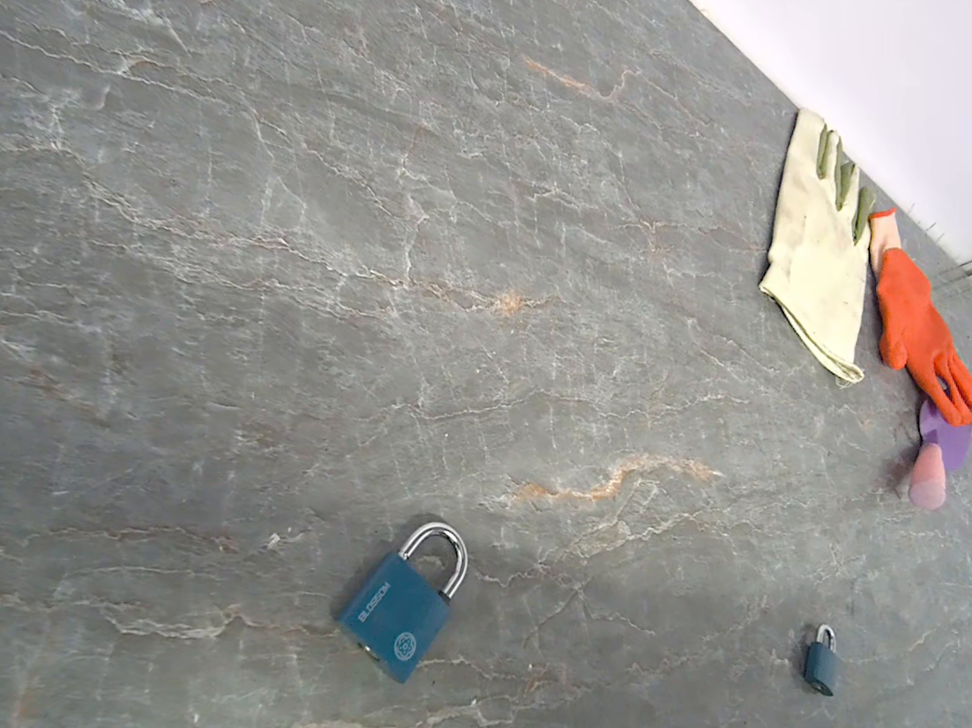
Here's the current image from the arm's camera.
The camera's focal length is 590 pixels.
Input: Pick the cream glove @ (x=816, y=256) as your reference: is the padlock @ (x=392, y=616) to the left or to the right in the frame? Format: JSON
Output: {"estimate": "left"}
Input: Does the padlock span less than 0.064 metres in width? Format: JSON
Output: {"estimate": true}
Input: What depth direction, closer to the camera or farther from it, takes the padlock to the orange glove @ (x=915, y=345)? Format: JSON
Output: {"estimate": "farther"}
